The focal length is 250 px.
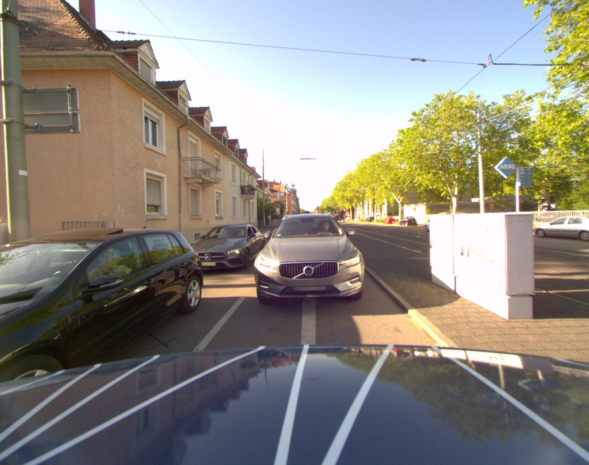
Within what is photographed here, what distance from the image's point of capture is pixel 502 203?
39.8 meters

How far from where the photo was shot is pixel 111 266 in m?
4.31

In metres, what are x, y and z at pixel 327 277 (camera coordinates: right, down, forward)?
(0.51, 0.68, 3.76)

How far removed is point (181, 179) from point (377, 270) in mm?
12226

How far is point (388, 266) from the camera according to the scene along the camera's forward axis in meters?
7.58

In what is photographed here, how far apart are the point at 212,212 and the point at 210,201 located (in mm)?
886

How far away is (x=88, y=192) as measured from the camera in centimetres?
956

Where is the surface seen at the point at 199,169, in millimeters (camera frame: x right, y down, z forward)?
(-6336, -4219, 16851)

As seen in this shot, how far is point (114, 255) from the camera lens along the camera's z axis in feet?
10.2

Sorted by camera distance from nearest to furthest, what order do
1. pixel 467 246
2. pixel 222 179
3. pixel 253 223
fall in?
1. pixel 467 246
2. pixel 222 179
3. pixel 253 223

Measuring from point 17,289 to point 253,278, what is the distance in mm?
2811

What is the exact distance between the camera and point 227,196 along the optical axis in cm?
2242

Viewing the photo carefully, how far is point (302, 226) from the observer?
5.70 meters

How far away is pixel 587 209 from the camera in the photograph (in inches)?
780

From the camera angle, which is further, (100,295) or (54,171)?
(54,171)

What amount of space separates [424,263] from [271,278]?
5.94 m

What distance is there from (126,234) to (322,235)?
8.43m

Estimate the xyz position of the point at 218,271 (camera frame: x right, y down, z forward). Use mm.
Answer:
(-2129, 1100, 7279)

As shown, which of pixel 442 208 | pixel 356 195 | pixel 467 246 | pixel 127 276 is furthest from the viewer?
pixel 356 195

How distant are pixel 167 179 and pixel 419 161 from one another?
2754cm

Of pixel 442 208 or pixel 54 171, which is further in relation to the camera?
pixel 442 208

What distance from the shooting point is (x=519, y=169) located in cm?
2227

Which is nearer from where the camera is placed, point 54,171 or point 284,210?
point 54,171
